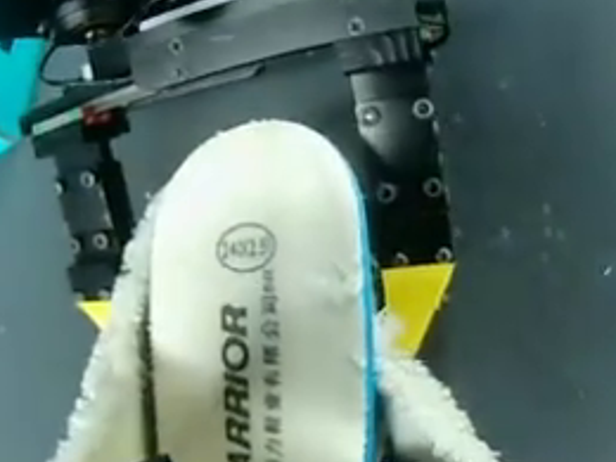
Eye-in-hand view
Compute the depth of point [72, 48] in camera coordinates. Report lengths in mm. 251 mm
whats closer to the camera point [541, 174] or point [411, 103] Point [411, 103]
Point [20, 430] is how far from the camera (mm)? 184 mm
